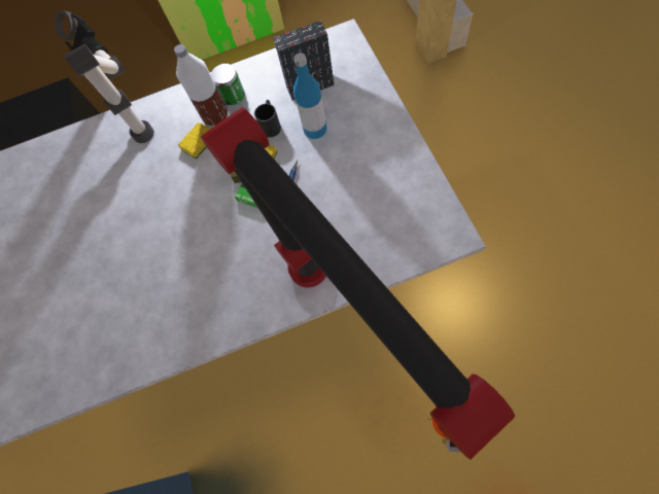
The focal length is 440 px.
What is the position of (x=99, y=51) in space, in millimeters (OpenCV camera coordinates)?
(-766, -650, 1464)

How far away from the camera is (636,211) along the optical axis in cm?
213.2

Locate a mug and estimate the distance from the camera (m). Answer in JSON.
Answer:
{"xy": [266, 113], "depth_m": 1.408}

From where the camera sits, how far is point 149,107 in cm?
151.8

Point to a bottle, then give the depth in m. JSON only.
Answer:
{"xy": [309, 100], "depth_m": 1.232}

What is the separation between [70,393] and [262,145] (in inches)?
35.52

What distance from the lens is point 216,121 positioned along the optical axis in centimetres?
140.0

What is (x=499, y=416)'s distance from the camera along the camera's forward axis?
0.632 metres

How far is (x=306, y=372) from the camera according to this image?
2011 mm

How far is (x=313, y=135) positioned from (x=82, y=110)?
1.637m

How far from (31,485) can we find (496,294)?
226.6 centimetres

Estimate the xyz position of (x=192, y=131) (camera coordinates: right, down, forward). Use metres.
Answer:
(-0.445, -0.375, 1.423)

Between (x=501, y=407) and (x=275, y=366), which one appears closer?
(x=501, y=407)

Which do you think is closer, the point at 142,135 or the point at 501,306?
the point at 142,135

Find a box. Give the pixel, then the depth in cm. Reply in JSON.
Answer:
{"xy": [313, 49], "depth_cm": 130.9}

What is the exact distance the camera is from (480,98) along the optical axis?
2.467 meters

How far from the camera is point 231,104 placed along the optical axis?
4.836ft

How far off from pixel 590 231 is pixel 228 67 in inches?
71.09

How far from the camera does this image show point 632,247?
2.069 metres

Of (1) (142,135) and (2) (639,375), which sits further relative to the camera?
(2) (639,375)
